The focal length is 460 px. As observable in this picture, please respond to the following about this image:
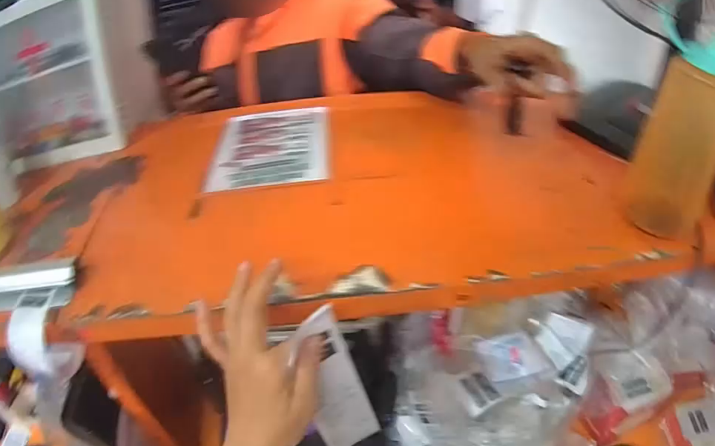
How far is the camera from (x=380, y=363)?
0.649m

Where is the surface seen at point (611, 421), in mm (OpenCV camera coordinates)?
(373, 297, 559)

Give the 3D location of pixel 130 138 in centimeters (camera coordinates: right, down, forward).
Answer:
(-37.0, -14.0, 66.6)

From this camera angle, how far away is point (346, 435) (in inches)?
16.22

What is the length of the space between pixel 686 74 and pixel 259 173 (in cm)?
48.2

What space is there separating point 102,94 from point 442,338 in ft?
1.998

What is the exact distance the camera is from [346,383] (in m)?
0.389

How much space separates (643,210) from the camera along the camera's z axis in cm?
43.1

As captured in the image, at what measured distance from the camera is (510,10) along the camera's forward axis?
668mm

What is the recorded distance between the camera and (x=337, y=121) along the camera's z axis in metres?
0.651

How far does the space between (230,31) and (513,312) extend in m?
0.771

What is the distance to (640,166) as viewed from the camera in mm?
419

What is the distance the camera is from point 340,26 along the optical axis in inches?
31.93

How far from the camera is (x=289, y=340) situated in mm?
332

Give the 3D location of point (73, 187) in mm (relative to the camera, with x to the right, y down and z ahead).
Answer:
(-414, -60, 564)
